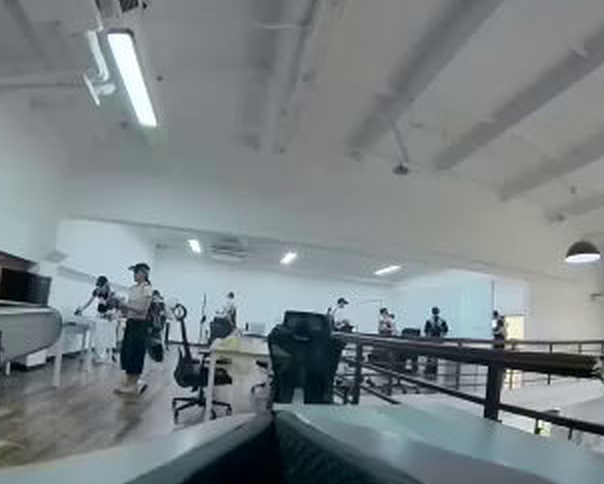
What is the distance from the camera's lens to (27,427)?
1515 millimetres

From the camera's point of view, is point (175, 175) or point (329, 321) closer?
point (329, 321)

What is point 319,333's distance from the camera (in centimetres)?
190.1

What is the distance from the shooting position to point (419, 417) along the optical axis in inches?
38.39

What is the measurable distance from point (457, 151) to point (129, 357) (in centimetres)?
493.4

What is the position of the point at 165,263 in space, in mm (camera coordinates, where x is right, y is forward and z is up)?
(-2347, 4875, -341)

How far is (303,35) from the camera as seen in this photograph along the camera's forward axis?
7.827 feet

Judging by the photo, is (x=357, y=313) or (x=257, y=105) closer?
(x=257, y=105)

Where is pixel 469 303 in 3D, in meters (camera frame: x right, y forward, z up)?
(3.072, 5.137, -1.075)

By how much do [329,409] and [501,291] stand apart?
533.6 centimetres

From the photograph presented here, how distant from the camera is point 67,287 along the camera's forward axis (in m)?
3.46

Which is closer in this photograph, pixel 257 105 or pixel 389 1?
pixel 389 1

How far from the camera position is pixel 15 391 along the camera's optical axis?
205.7 cm

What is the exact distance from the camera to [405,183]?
4.54 metres

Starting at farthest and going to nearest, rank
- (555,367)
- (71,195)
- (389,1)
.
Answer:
(71,195) > (389,1) > (555,367)

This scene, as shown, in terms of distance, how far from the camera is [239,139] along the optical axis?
13.343 ft

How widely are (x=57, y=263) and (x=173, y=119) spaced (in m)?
2.42

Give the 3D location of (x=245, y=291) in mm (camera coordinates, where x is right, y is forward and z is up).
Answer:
(-972, 5053, -835)

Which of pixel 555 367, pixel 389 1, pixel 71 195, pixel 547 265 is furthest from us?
pixel 547 265

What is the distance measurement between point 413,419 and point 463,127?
3778mm

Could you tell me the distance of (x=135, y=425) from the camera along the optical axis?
215.7 centimetres

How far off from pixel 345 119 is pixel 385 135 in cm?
54.0

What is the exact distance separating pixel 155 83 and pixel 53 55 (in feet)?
3.80
